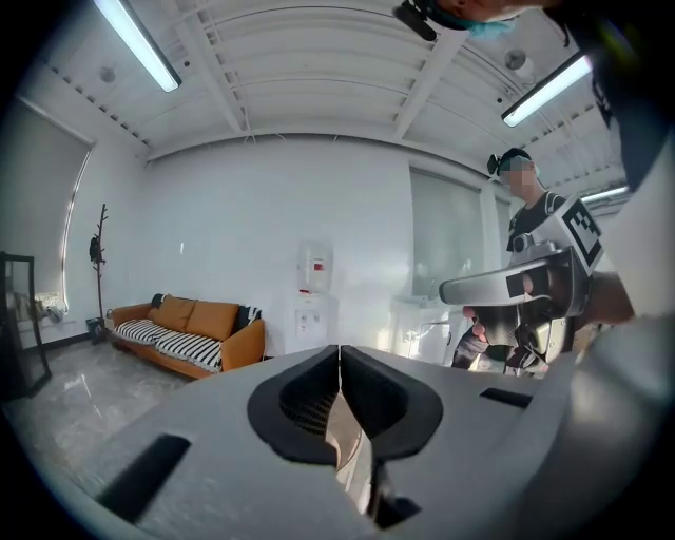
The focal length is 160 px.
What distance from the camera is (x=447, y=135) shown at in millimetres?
1446

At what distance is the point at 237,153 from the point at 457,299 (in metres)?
2.531

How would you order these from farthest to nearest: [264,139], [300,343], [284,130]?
1. [264,139]
2. [284,130]
3. [300,343]

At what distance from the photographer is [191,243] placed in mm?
1522

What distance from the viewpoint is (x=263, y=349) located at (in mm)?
1505

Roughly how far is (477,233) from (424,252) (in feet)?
3.778

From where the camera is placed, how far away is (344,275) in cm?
165.6

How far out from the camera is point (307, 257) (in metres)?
1.375

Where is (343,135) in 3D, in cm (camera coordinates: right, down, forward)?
(8.0, -171.5, 170.8)

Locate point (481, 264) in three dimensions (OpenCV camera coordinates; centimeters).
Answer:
(223.4, -5.8, 196.9)

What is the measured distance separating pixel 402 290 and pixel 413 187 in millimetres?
1381

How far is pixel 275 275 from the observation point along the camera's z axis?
160.2cm

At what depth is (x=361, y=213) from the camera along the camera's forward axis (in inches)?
66.54

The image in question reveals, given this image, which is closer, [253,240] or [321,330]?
[321,330]

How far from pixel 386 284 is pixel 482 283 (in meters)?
1.642

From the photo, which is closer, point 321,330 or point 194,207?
point 321,330

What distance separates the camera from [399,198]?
173.4cm

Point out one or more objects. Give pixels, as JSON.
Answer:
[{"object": "water dispenser", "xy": [312, 297]}]
